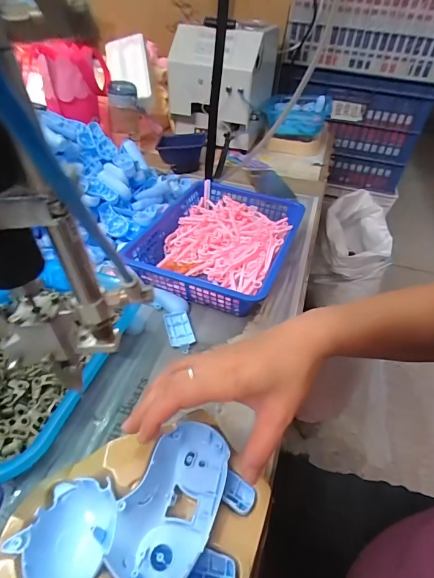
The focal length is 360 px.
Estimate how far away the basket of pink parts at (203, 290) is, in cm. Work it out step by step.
Endpoints: (132, 240), (265, 298)
Real span ≈ 23.5 cm
Span in pixels = sqrt((265 - 132)^2 + (298 - 240)^2) = 145 px
Depth = focal length * real span / span in pixels = 360 * 23.5 / 145 = 58.3 cm
